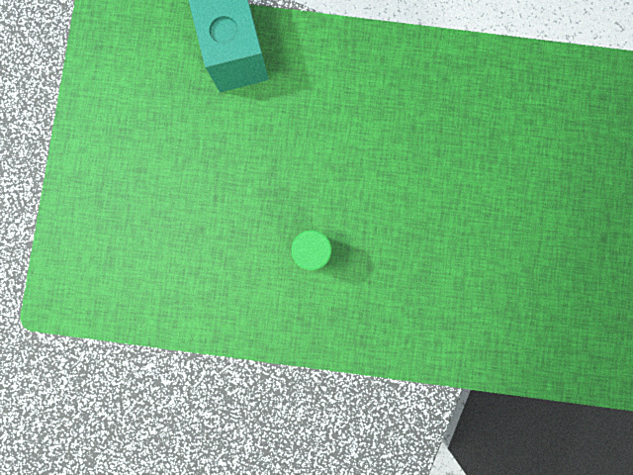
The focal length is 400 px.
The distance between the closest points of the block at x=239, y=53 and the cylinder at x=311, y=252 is 13.7 centimeters.
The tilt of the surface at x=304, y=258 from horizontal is 1 degree.
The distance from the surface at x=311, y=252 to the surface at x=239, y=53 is 15.8 centimeters.
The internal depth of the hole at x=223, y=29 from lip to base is 0.4 centimeters.
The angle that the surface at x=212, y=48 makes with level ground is 0 degrees.
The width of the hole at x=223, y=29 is 2.2 centimeters.
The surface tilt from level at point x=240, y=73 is 90 degrees.
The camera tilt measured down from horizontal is 86 degrees.
